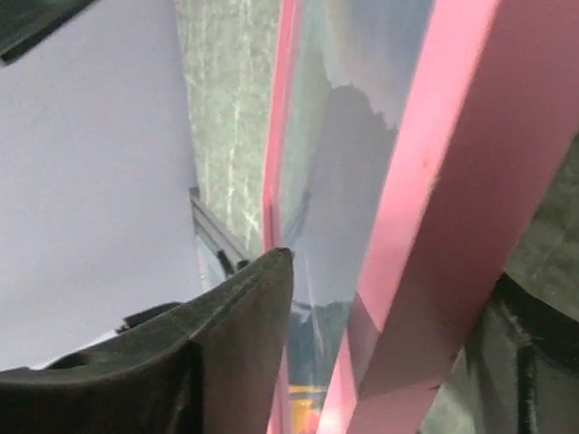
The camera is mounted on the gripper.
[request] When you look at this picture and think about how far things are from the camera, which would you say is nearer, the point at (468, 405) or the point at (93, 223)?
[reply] point at (468, 405)
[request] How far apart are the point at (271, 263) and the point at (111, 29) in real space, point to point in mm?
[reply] 657
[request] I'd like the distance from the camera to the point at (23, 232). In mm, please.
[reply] 764
